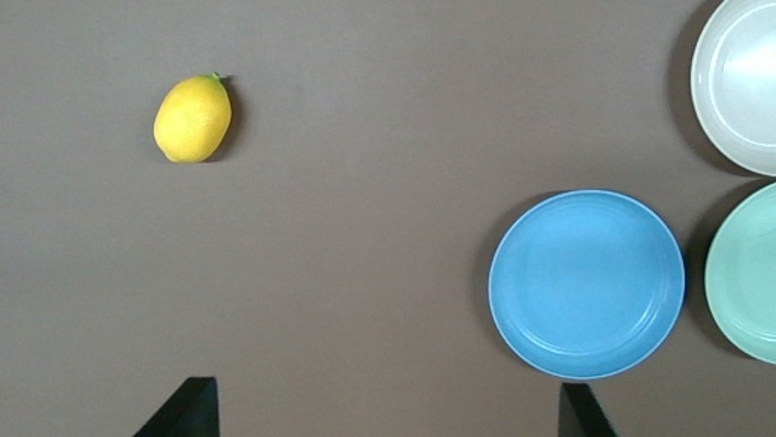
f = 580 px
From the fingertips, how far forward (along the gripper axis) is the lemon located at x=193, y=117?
381 millimetres

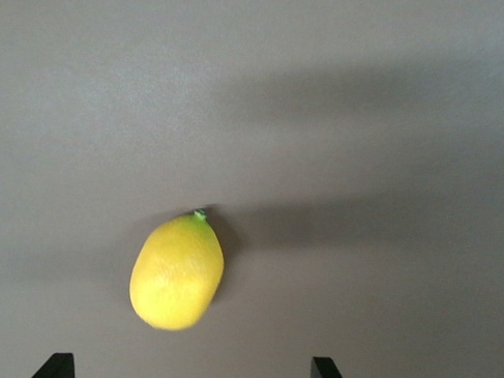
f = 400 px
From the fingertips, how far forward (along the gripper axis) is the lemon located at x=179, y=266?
115 millimetres

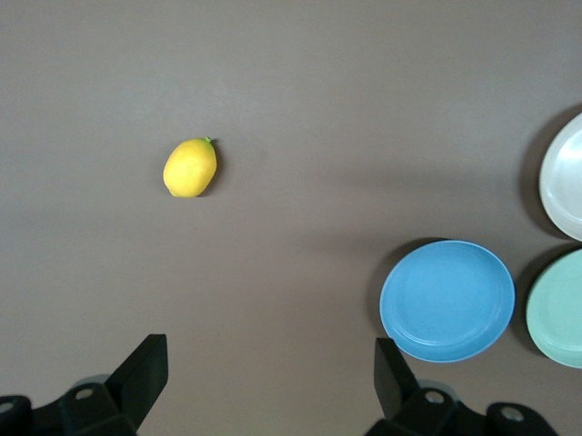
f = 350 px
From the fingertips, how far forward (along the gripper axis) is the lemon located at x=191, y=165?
318 millimetres

